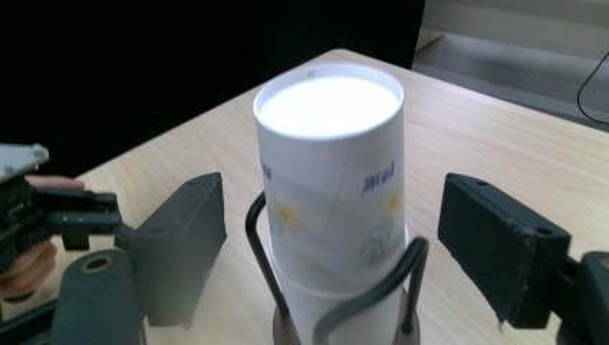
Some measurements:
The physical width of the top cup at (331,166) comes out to 2.1 in.
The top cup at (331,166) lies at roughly 4.1 in from the camera.
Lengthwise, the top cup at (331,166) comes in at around 3.9 in.
